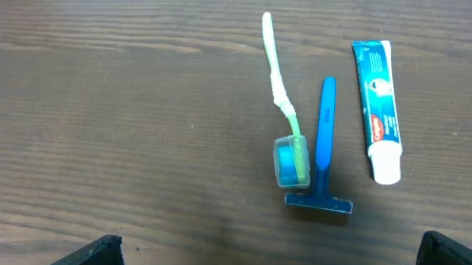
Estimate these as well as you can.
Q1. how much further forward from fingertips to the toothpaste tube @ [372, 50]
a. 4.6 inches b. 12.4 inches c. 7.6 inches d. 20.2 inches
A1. c.

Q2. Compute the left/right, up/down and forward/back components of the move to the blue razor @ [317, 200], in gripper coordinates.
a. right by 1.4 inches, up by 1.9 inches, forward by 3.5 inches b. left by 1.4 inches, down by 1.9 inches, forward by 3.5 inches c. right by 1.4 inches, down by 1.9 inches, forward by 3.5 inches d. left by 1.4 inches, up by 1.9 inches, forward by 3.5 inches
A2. c.

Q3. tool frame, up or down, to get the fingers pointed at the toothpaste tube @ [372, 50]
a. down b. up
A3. b.

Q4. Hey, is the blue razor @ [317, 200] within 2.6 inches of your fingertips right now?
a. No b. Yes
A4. a.

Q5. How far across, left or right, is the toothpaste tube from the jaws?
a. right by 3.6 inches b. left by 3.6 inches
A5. a.

